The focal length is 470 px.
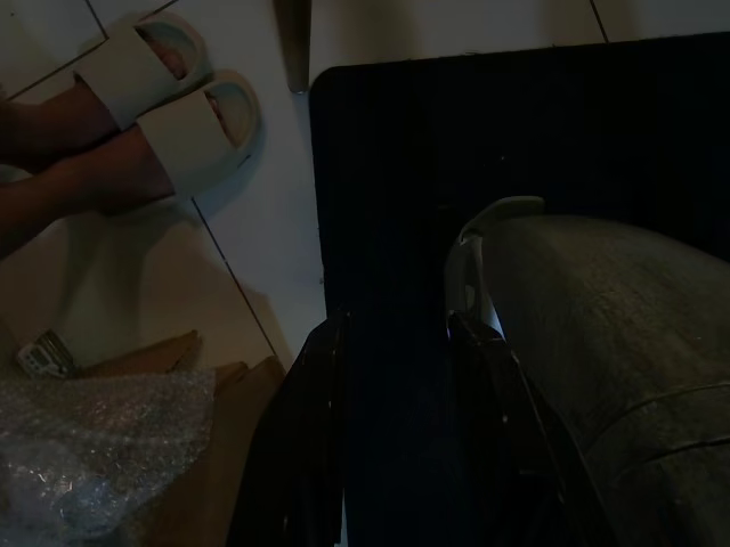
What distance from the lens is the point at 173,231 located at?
2.128ft

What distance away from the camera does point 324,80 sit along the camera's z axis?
61.2cm

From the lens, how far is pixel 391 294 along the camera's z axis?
2.114ft

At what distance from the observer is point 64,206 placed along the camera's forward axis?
50.0 cm

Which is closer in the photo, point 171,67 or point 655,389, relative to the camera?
point 655,389

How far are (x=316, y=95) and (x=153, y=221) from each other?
0.285 m

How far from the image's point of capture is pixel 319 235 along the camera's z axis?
2.106 ft

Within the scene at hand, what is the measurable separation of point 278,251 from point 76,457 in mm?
362

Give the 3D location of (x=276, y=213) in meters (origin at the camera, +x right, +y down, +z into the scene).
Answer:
(-0.126, -0.079, 0.641)

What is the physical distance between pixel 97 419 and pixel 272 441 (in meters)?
0.389

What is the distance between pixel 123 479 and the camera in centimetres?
35.3

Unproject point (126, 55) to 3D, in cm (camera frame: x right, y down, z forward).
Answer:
(-28.0, -24.9, 53.6)

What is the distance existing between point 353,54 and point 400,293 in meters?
0.325

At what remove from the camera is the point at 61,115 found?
1.770ft

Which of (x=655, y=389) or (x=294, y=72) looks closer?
(x=655, y=389)

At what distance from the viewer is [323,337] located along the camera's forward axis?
3.69 inches

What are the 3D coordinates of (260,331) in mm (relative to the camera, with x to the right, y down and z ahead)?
(-155, 87, 672)

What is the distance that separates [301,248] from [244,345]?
0.166 m

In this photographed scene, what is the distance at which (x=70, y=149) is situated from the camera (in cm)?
55.8

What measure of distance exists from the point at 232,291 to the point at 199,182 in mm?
157

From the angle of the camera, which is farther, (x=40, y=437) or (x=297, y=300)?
(x=297, y=300)

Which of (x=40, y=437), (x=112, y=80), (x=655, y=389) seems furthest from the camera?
(x=112, y=80)

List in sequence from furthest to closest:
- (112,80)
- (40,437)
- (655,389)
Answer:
(112,80) > (40,437) > (655,389)
